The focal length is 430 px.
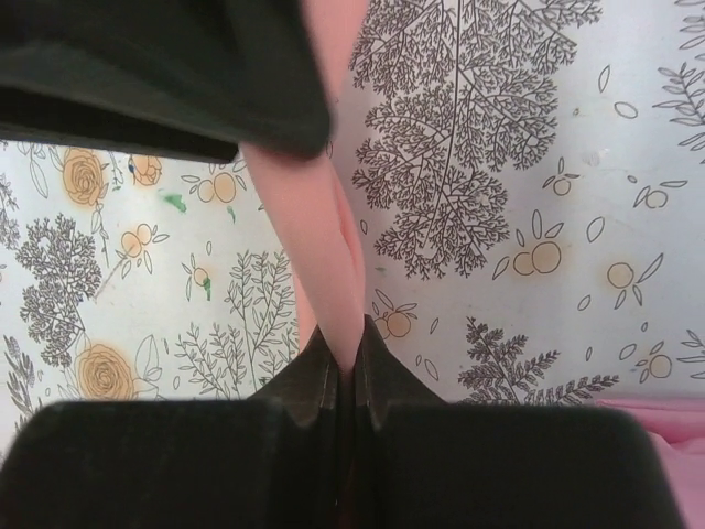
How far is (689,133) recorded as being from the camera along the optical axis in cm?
13.3

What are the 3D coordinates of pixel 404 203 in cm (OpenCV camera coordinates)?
(2.0, -2.5, 16.4)

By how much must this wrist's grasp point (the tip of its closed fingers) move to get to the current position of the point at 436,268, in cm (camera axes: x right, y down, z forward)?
(3.3, -1.9, 1.5)

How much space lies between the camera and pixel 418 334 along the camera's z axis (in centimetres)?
17.0

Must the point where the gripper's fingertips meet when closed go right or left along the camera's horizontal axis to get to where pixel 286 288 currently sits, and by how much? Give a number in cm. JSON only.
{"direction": "left", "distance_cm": 2.7}

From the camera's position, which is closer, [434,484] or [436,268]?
[434,484]

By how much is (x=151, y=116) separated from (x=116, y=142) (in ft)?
0.076

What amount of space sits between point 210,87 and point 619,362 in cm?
15.3

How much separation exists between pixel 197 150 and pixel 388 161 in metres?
0.081

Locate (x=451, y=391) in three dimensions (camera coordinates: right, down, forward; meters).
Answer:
(0.038, 0.048, 0.169)

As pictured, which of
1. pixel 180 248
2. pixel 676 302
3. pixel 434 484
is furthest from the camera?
pixel 180 248

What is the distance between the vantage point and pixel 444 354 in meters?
0.168

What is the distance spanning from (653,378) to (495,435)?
0.149m

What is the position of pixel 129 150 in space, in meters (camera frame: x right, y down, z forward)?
(-0.046, -0.024, 0.088)

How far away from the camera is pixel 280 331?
0.190m

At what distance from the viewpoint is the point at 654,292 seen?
14.2cm

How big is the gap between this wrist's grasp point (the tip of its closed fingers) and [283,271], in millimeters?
49

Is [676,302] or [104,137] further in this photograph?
[676,302]

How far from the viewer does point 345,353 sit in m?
0.105

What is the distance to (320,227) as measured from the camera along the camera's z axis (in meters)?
0.112

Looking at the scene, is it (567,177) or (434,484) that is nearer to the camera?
(434,484)

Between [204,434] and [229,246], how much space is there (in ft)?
0.547

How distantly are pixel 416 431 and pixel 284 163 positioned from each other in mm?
94

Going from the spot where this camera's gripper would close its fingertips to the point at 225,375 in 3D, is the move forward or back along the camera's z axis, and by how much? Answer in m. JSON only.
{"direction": "forward", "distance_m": 0.054}

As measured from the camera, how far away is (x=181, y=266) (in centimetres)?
20.2

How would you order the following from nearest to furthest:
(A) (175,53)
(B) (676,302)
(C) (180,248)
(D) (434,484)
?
(D) (434,484)
(A) (175,53)
(B) (676,302)
(C) (180,248)

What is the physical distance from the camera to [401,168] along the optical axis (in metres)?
0.162
